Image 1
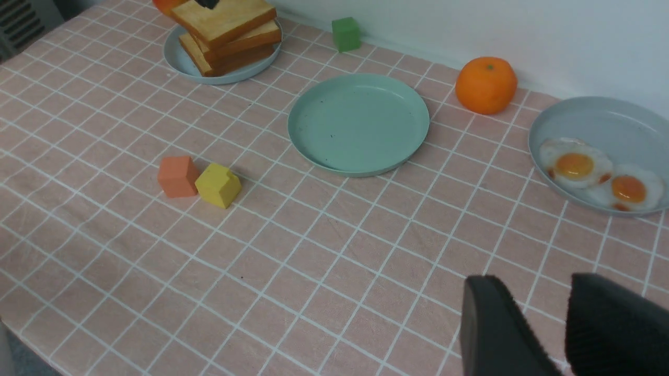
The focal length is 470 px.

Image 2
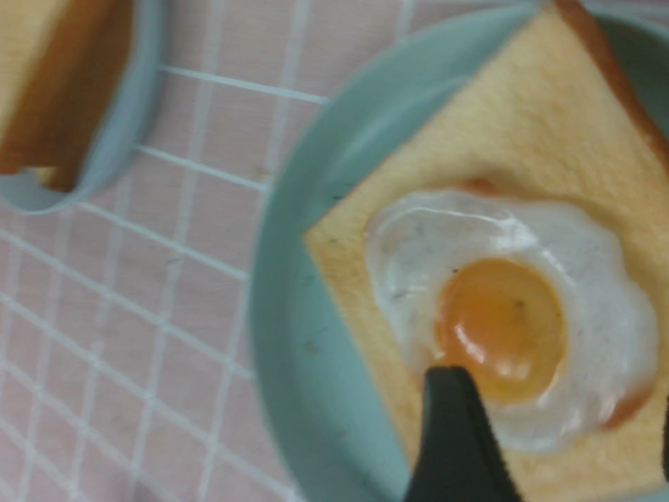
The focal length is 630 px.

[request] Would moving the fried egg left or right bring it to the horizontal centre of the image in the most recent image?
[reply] left
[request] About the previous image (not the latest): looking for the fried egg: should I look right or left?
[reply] right
